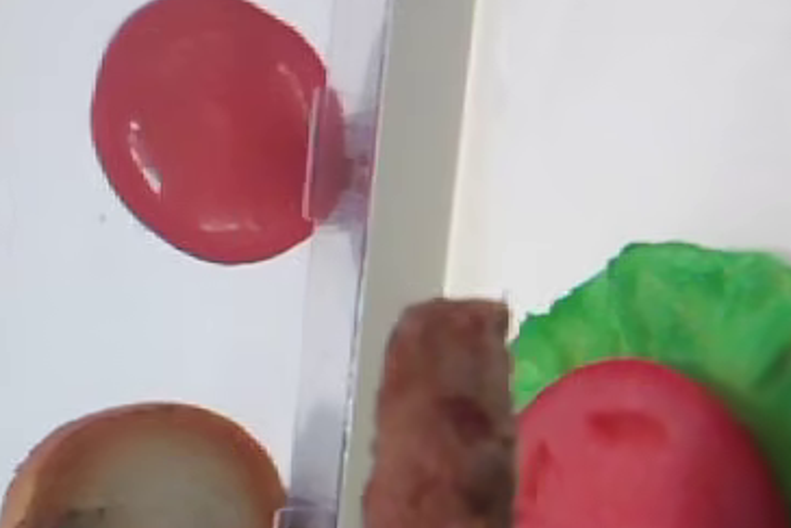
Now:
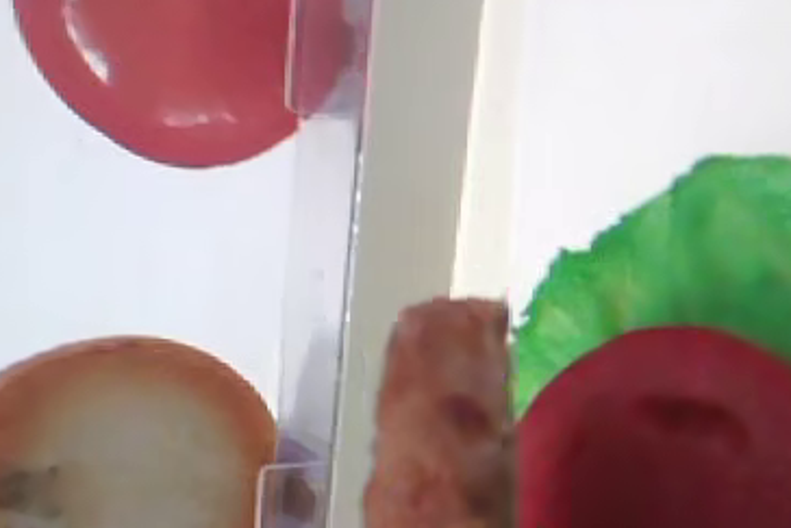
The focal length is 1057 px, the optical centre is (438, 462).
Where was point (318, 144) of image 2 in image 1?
[324, 251]
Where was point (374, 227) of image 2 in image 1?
[375, 309]
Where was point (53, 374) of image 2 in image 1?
[101, 434]
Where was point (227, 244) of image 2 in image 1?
[233, 337]
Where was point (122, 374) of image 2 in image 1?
[157, 435]
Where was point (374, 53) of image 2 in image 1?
[376, 176]
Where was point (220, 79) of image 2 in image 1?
[251, 196]
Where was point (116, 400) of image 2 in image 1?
[152, 457]
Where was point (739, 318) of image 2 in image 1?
[658, 355]
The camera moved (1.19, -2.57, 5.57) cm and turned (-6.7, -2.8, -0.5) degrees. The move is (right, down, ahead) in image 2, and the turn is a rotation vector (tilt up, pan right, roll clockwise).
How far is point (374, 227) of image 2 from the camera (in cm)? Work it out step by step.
Same point in image 1: (375, 309)
Lens distortion: small
Corrected for the turn = (375, 309) rotated by (6.7, 2.8, 0.5) degrees = (428, 180)
Shift in x = 428 - 374 = 54 px
Pixels from centre = 428 - 438 = -10 px
Depth = (focal length * move right - pixels from centre * move ahead) / shift = (1057 * 1.19 - (-10) * 5.57) / 54 = (1257.83 - (-55.7)) / 54 = 1313.53 / 54 = 24.3 cm
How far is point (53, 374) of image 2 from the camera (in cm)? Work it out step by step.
Same point in image 1: (101, 434)
Lens distortion: small
Corrected for the turn = (101, 434) rotated by (6.7, 2.8, 0.5) degrees = (155, 308)
Shift in x = 155 - 53 = 102 px
Pixels from centre = 155 - 438 = -283 px
Depth = (focal length * move right - pixels from centre * move ahead) / shift = (1057 * 1.19 - (-283) * 5.57) / 102 = (1257.83 - (-1576.31)) / 102 = 2834.14 / 102 = 27.8 cm
